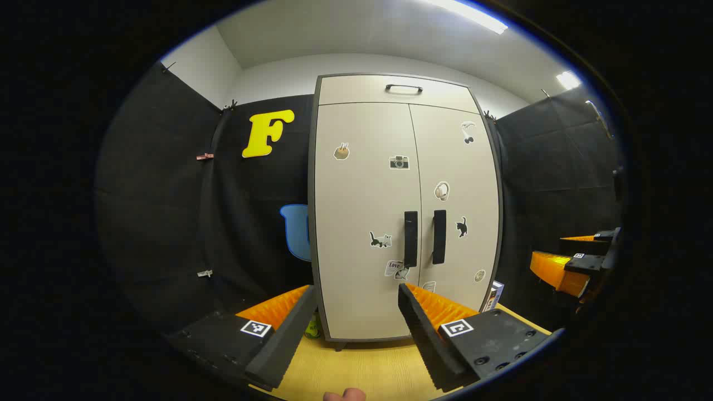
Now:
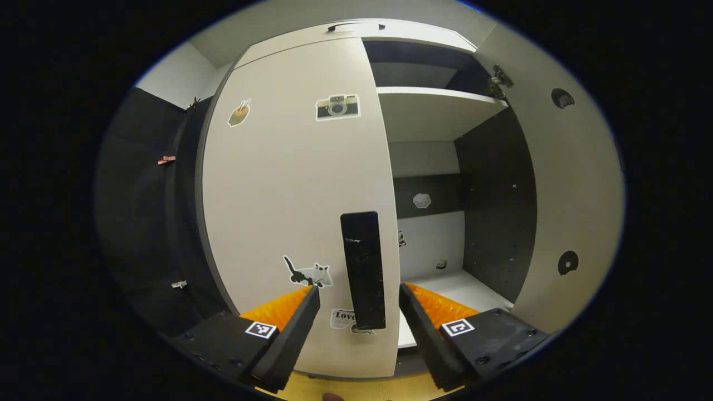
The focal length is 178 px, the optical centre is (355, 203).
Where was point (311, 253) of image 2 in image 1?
[383, 229]
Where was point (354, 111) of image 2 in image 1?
[407, 166]
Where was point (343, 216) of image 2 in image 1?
[406, 212]
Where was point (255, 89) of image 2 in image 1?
[349, 137]
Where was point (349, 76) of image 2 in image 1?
[404, 140]
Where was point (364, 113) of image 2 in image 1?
[411, 168]
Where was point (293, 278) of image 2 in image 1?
[371, 243]
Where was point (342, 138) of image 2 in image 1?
[401, 179]
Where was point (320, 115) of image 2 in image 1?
[391, 166]
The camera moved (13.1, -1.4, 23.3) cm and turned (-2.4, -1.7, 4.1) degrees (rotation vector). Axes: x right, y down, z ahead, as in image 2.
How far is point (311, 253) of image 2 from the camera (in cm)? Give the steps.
In image 1: (383, 229)
Lens distortion: too large to triangulate
Estimated depth: about 18.0 cm
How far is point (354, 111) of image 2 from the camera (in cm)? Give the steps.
In image 1: (407, 166)
Lens distortion: too large to triangulate
Estimated depth: about 17.4 cm
